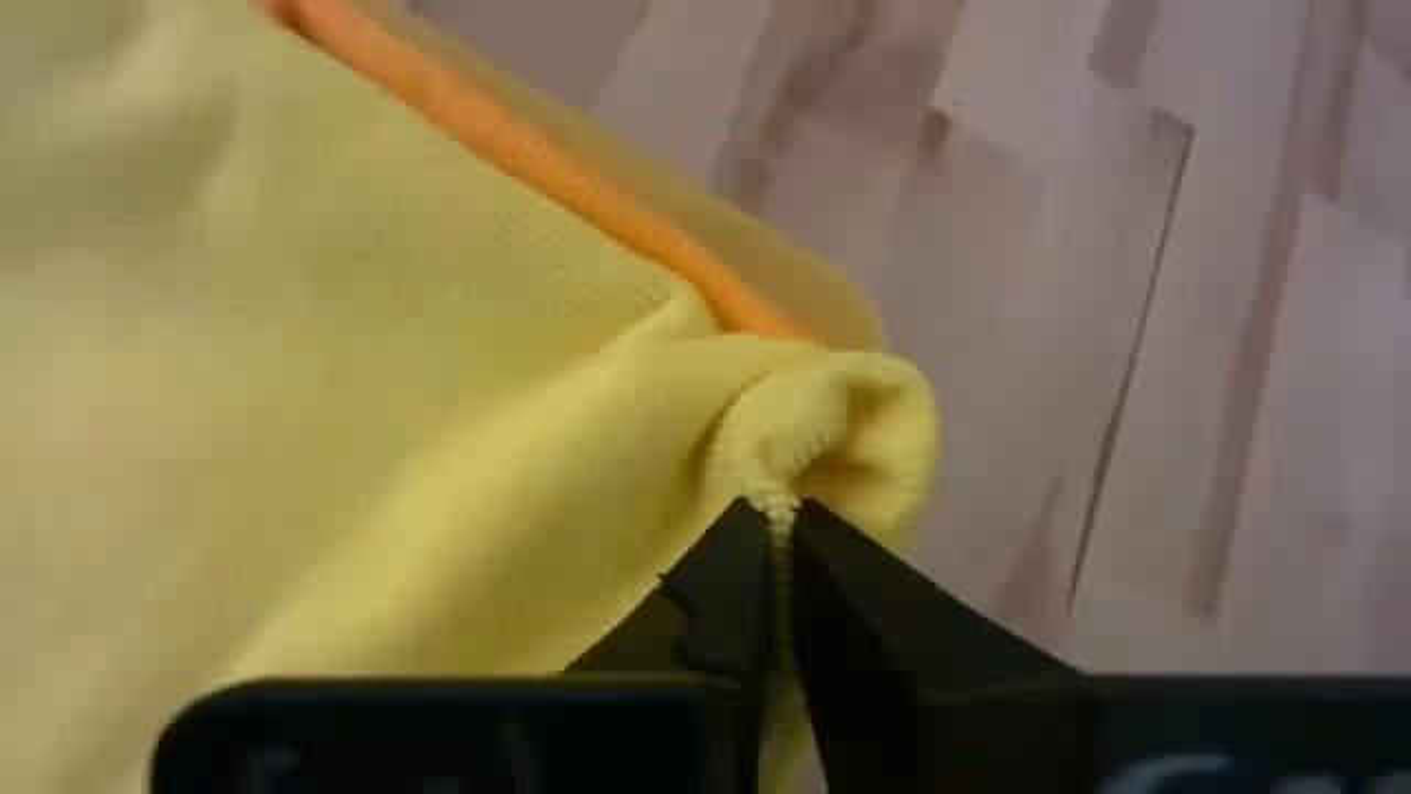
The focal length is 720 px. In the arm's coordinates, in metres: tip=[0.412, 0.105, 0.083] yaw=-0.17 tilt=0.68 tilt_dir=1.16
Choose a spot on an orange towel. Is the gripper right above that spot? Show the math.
Orange towel: pixel (508, 144)
Where the gripper would land: (700, 568)
Gap right in the picture ≈ -0.047 m
Gap up in the picture ≈ 0.072 m
Picture right, in the arm's axes = (cos(yaw), sin(yaw)) = (cos(-0.17), sin(-0.17)) = (0.986, -0.169)
Picture up, in the arm's axes = (-sin(yaw), cos(yaw)) = (0.169, 0.986)
Move = gap right × picture right + gap up × picture up = -0.047 × (0.986, -0.169) + 0.072 × (0.169, 0.986) = (-0.034, 0.079) m
Goal = tip + move = (0.412, 0.105) + (-0.034, 0.079) = (0.378, 0.184) m
Length of the move = √((-0.034)² + 0.079²) = 0.086 m
Lined up (within 0.02 m)? 0.086 ≥ 0.02, so no
